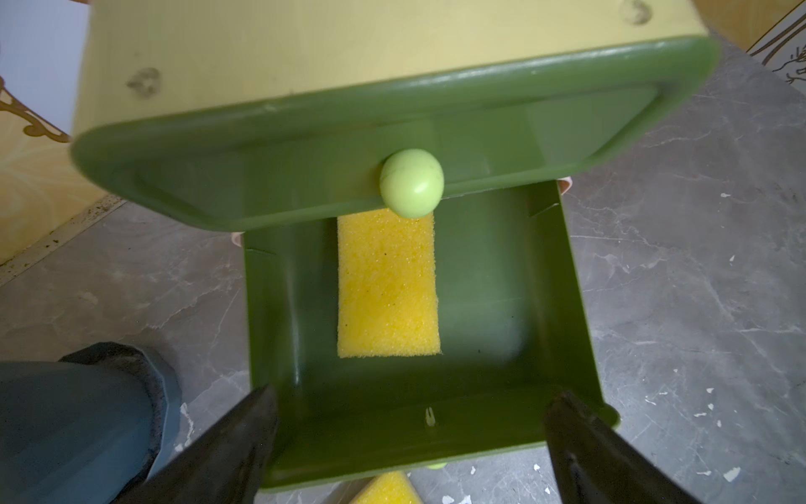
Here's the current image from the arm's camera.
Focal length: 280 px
[request] The pale green knob near x=412, y=177 is how far from the camera?
[reply] 9.3 centimetres.
[request] Grasp planning: width of the pale green knob near x=412, y=177?
[reply] 2.2 centimetres.
[request] camera to the yellow sponge near x=387, y=280 distance pls
[reply] 19.0 centimetres.
[request] Can you measure the pale green knob near x=412, y=177 to the yellow sponge near x=387, y=280?
[reply] 10.7 centimetres.
